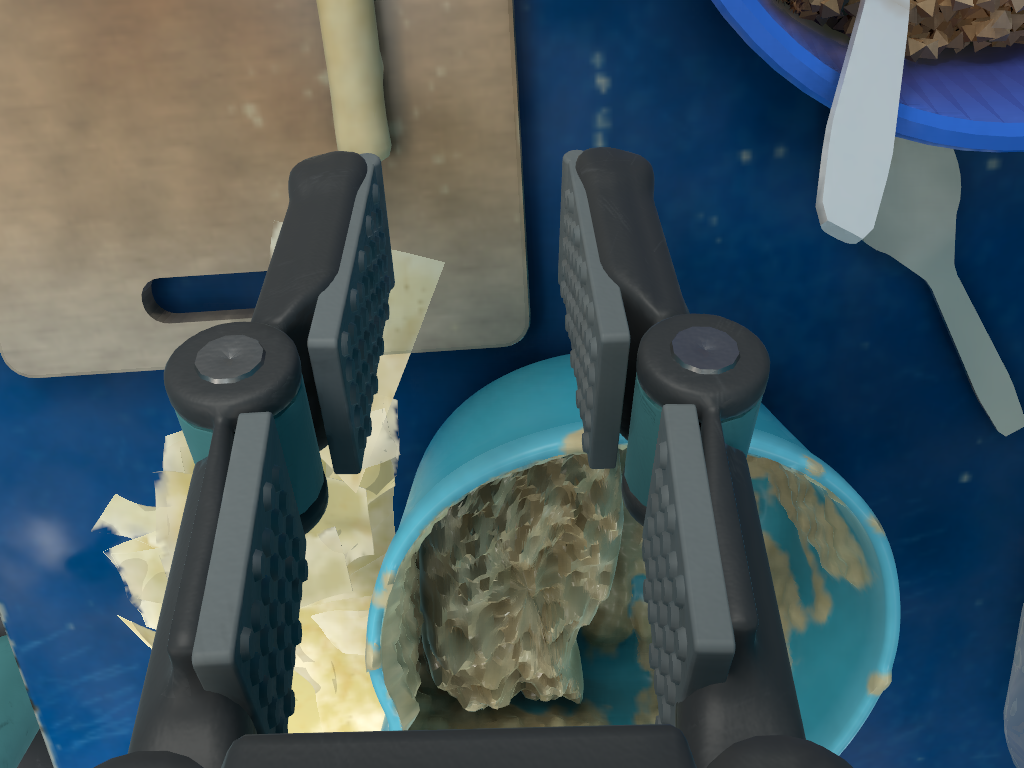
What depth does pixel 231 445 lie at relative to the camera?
9.7cm

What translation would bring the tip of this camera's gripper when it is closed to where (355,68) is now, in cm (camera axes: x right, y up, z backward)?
(-3.1, 5.7, -7.6)

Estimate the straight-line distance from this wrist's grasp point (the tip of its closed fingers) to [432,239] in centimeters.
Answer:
10.8

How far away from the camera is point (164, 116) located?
22.5cm

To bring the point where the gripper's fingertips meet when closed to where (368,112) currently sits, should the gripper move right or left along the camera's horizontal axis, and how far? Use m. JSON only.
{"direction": "left", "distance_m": 0.028}

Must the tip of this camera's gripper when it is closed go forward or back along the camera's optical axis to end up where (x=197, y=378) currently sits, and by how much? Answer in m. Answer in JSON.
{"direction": "back", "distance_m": 0.035}

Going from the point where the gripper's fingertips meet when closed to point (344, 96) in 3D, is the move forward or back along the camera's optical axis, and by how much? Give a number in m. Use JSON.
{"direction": "forward", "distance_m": 0.079}

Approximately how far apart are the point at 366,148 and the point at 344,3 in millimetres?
32

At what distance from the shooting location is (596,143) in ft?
0.79

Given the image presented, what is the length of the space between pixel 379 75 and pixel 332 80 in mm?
11

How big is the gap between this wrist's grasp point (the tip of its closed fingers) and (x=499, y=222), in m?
0.11

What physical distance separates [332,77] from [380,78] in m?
0.01

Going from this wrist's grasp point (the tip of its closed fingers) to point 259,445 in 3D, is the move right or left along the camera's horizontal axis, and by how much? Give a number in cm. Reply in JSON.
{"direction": "left", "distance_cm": 2.0}

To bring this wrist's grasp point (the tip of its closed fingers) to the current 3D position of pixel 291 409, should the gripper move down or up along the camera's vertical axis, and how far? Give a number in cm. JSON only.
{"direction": "down", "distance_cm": 1.9}

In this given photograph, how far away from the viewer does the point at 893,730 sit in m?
0.33

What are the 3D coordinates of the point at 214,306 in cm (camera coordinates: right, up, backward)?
(-8.3, 2.2, -25.4)

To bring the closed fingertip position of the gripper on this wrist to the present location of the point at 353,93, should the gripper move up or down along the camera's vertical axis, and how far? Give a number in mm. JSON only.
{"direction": "up", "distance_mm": 52}

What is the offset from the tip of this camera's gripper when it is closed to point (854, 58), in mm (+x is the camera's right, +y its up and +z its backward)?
(66, 41, -25)

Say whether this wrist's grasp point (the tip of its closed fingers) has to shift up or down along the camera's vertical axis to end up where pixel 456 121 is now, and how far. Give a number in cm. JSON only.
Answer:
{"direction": "up", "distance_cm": 4.9}

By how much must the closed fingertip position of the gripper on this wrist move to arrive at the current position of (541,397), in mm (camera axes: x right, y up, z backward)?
(13, -20, -92)
